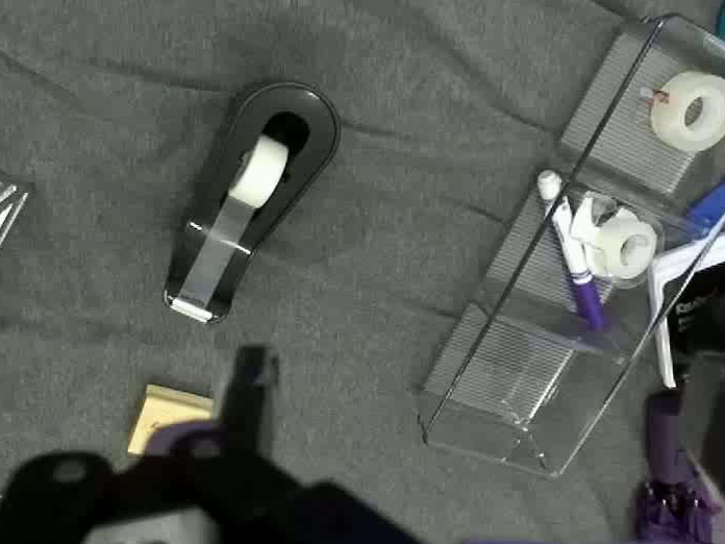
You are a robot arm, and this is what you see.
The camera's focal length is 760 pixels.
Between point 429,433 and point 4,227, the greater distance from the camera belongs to point 429,433.
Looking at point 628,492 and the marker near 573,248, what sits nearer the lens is the marker near 573,248.
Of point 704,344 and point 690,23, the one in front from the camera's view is point 690,23.
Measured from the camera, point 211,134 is 509 mm away.
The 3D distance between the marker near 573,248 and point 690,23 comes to 175 mm.
